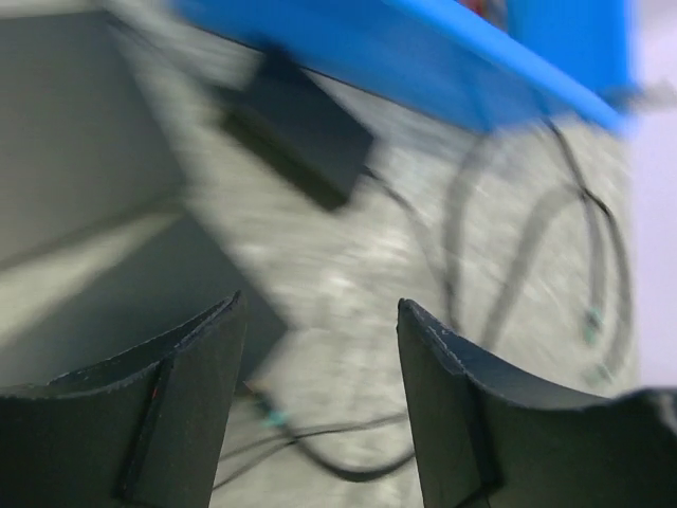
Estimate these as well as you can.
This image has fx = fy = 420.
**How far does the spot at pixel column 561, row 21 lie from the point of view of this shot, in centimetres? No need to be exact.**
Approx. 38 centimetres

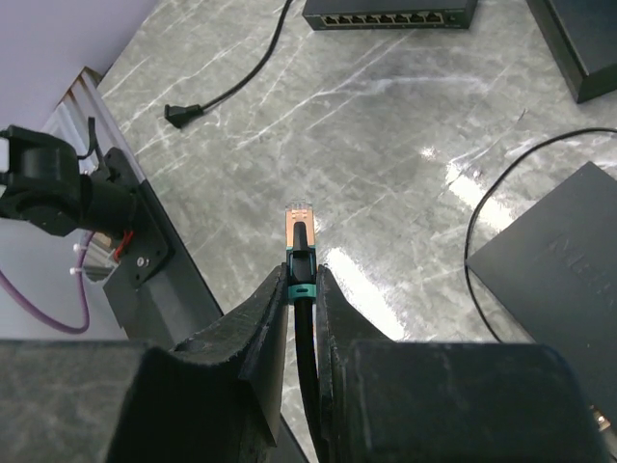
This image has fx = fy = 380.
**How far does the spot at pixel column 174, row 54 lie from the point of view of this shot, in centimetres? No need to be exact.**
Approx. 50 centimetres

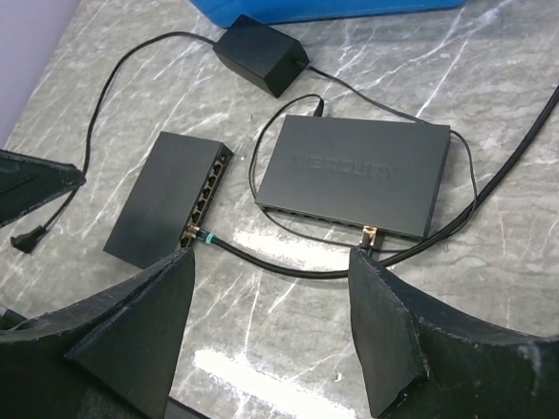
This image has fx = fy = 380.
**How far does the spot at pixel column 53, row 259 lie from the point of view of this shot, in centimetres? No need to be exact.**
Approx. 50 centimetres

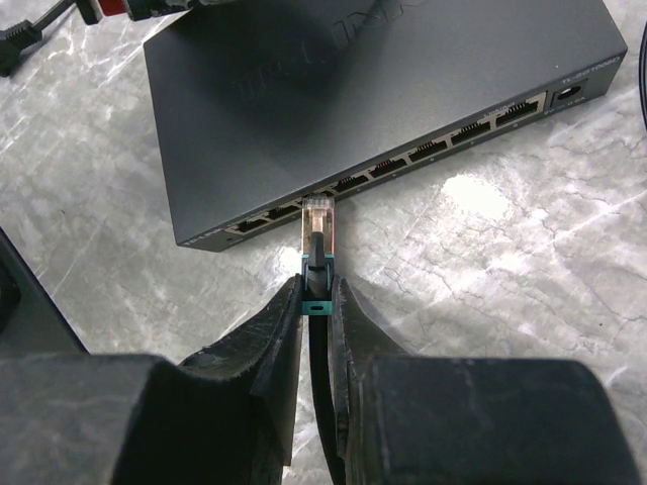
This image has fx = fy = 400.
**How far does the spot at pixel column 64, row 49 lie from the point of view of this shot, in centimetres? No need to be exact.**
Approx. 25 centimetres

